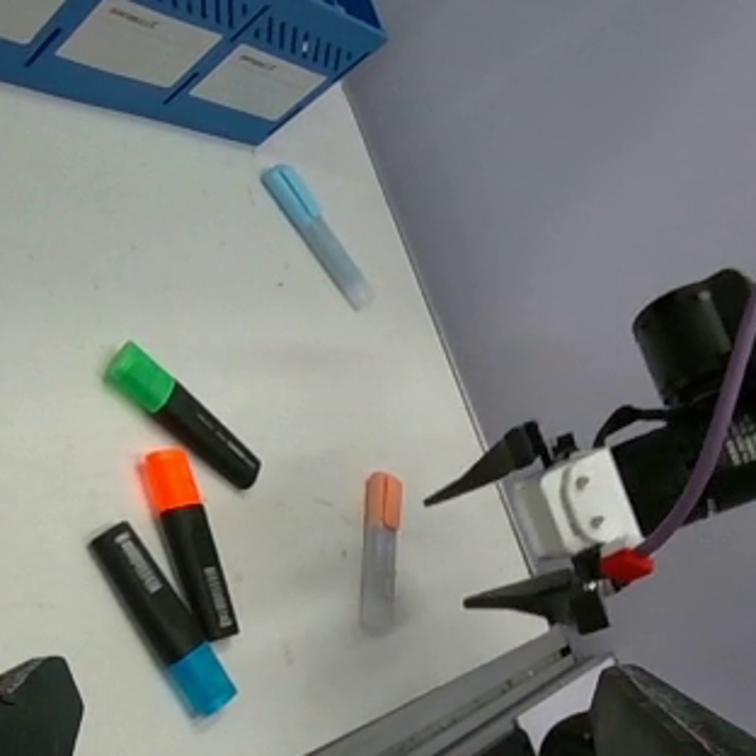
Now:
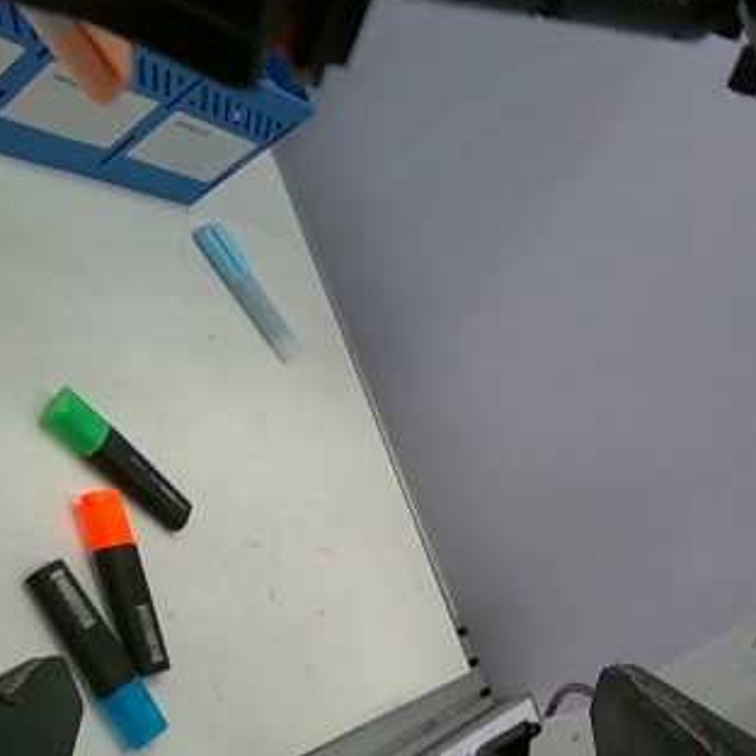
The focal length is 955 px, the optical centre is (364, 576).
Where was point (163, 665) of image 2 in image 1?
[232, 629]
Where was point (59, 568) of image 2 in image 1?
[124, 531]
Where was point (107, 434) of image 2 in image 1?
[173, 390]
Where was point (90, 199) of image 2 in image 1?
[153, 142]
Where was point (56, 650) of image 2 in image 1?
[123, 615]
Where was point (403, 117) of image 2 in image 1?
[481, 43]
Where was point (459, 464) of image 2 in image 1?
[539, 413]
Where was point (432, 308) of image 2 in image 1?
[512, 249]
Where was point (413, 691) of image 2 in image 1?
[490, 652]
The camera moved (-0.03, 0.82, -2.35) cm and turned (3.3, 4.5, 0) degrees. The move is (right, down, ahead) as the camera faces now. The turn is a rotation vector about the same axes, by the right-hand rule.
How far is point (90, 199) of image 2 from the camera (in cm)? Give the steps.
Same point in image 1: (153, 142)
Lens distortion: small
Without the rotation = (153, 142) rotated by (-3.3, -4.5, 0) degrees = (79, 199)
Shift in x = 79 - 90 = -11 px
Pixels from centre = 79 - 364 = -285 px
Depth = (focal length · move right - pixels from centre · move ahead) / shift = (955 · (-0.03) - (-285) · (-2.35)) / (-11) = (-28.65 - 669.75) / (-11) = -698.4 / (-11) = 63.5 cm
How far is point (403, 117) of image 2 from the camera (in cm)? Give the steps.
Same point in image 1: (481, 43)
Lens distortion: small
Without the rotation = (481, 43) rotated by (-3.3, -4.5, 0) degrees = (403, 116)
Shift in y = 116 - 117 = -1 px, too small to triangulate
Depth by eye ≈ 86.9 cm
